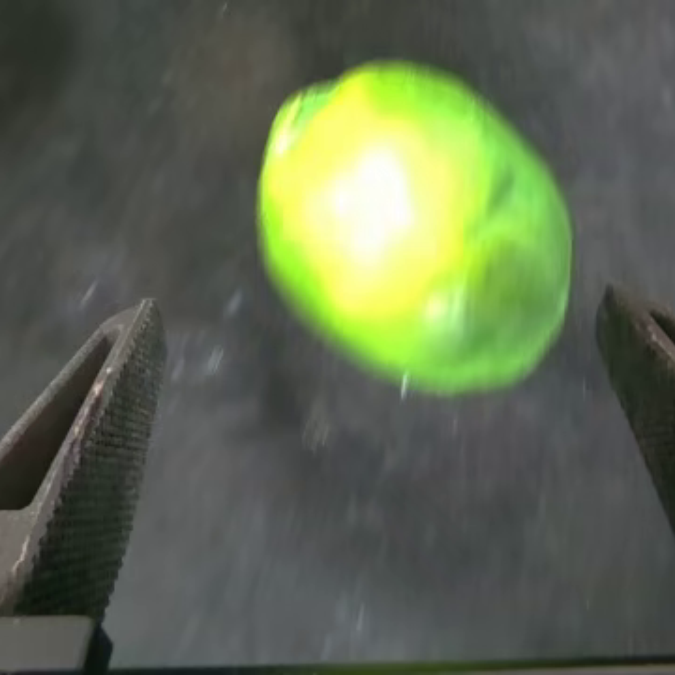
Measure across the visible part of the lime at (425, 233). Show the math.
True size ≈ 8.0 cm
Opposite edges: (273, 123), (560, 331)
Apparent size = sqrt((560 - 273)^2 + (331 - 123)^2) = 354 px
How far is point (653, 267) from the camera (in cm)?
19.5
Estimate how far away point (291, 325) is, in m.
0.177
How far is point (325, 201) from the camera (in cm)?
12.2
